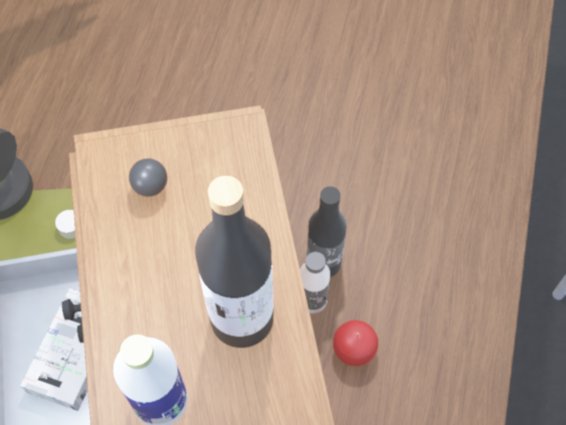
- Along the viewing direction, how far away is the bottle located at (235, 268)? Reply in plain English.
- Maybe 78 cm.
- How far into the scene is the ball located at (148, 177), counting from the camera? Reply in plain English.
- About 102 cm.
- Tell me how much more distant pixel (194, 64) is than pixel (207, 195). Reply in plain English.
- Pixel (194, 64) is 55 cm farther back.
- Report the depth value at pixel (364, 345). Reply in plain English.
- Its depth is about 126 cm.
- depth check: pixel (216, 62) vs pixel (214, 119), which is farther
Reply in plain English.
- I think pixel (216, 62).
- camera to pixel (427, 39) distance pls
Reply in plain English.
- I'd estimate 163 cm.
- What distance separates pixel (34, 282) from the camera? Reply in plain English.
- 137 cm from the camera.
